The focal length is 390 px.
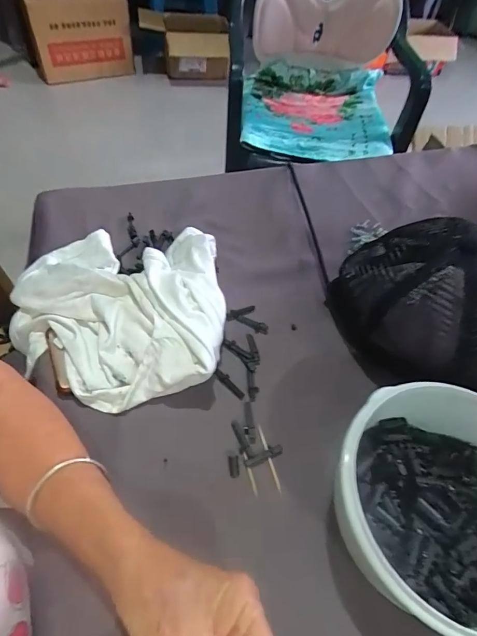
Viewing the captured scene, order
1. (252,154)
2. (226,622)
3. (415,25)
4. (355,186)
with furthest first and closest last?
(415,25) → (252,154) → (355,186) → (226,622)

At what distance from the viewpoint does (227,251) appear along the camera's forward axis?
0.474 meters

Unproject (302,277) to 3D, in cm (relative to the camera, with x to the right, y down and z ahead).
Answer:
(7.7, -4.8, 46.7)

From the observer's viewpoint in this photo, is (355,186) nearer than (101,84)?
Yes

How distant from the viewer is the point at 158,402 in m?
0.366

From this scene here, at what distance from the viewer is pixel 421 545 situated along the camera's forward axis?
25.3 cm

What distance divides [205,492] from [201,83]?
1831 millimetres

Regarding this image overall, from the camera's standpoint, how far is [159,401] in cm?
36.6

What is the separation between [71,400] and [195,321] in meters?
0.136

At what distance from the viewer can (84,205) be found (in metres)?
0.517

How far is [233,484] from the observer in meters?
0.328

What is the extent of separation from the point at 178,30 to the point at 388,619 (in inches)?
73.21

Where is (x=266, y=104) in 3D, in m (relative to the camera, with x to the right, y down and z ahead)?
(0.071, -0.534, 0.976)

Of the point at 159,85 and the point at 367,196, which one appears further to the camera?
the point at 159,85

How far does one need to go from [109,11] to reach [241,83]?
3.248 feet

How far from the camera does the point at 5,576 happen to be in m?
0.246

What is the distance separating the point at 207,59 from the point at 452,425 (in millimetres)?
1736

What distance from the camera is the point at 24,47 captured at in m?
1.710

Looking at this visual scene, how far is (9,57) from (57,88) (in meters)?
0.310

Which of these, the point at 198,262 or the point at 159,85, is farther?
the point at 159,85

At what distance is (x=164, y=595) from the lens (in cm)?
22.4

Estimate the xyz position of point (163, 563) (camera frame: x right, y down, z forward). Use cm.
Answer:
(-4.6, 15.0, 23.7)

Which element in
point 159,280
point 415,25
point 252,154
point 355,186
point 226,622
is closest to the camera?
point 226,622
